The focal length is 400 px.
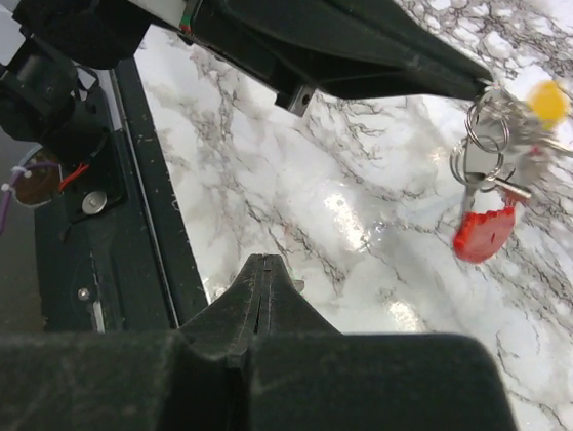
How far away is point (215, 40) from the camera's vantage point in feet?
0.527

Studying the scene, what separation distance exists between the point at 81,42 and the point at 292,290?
0.238m

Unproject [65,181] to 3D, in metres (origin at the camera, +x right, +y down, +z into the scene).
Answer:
(-0.254, -0.039, 0.455)

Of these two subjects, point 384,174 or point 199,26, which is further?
point 384,174

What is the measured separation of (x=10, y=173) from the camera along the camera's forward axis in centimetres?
49.5

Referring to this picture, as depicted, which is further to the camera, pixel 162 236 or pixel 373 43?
pixel 162 236

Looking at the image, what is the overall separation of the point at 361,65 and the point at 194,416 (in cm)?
17.9

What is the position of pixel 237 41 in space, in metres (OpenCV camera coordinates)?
(-0.021, -0.072, 0.166)

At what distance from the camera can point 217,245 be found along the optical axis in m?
0.381

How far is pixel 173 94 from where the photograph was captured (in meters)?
0.493

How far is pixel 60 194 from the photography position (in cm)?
45.6

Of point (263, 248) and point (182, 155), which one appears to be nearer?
point (263, 248)

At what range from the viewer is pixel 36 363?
1.29 inches

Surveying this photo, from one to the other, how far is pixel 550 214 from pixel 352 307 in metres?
0.176

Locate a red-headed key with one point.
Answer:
[484, 236]

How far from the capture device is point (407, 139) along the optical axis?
15.13 inches

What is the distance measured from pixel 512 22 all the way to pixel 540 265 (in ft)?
0.884

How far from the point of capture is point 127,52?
25.5 centimetres

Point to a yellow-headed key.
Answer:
[546, 102]

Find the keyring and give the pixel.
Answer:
[485,126]
